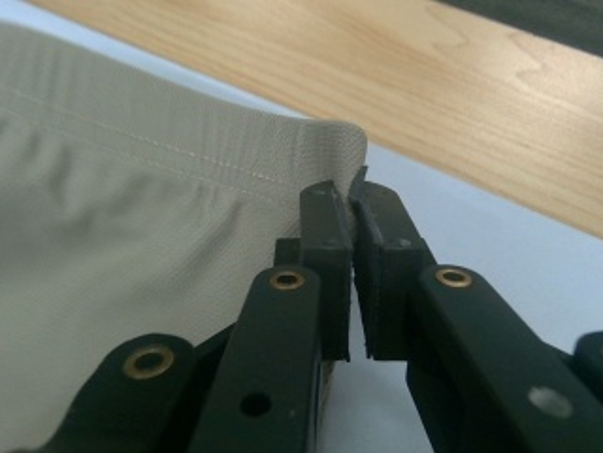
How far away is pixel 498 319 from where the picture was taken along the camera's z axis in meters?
0.062

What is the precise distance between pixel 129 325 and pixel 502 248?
0.114 metres

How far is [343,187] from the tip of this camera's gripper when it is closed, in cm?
1.7

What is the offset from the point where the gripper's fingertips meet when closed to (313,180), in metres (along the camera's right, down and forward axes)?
(-0.009, -0.021, 0.019)

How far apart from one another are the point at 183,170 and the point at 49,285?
55mm

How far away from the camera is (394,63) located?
183 mm

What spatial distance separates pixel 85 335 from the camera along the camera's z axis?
11.4 centimetres

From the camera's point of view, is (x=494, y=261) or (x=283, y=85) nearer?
(x=494, y=261)

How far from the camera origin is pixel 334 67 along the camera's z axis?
18.4 centimetres

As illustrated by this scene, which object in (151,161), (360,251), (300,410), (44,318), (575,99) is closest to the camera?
(300,410)

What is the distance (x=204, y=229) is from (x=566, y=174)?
0.460ft

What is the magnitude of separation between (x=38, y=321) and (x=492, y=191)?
0.159 m

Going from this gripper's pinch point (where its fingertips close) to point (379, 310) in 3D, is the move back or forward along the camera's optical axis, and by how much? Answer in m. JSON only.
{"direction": "back", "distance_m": 0.030}

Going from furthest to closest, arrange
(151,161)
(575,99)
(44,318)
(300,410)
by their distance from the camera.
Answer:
(575,99), (151,161), (44,318), (300,410)

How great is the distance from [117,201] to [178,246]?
0.031 metres

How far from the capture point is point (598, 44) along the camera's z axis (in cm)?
102.7

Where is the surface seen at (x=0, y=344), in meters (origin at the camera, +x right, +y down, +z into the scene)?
(-0.082, 0.032, 0.114)

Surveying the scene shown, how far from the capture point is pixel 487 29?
0.189 m

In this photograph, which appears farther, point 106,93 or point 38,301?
point 106,93

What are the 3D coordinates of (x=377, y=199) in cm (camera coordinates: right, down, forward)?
(1.9, -0.7, 10.0)

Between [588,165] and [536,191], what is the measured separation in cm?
2.6

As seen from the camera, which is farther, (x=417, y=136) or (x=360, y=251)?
(x=417, y=136)

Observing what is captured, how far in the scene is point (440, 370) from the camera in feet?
0.218

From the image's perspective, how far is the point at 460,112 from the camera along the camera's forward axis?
0.172 m

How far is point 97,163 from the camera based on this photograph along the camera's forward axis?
0.150 meters

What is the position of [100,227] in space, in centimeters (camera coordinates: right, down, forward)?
(-6.5, 0.0, 13.6)

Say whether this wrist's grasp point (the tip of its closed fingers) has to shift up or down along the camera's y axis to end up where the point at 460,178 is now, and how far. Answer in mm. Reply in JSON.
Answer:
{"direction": "up", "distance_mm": 26}
